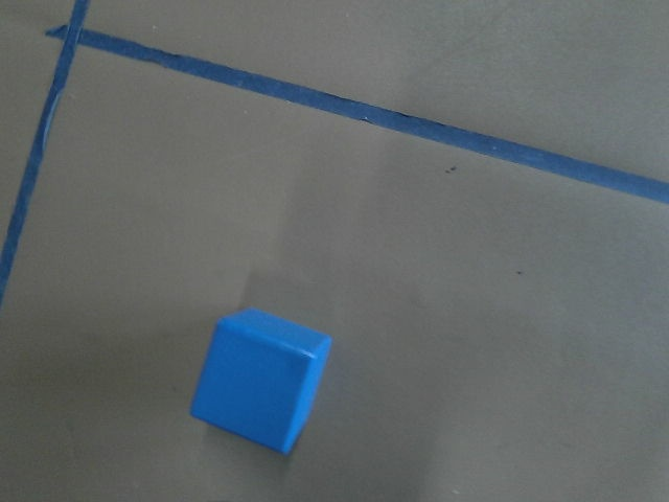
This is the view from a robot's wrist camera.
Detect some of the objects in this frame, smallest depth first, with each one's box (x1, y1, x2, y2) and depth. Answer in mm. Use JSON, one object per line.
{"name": "blue cube", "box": [191, 309, 331, 454], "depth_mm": 223}
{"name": "blue tape", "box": [80, 30, 669, 203], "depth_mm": 247}
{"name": "blue tape", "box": [0, 0, 89, 309], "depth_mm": 296}

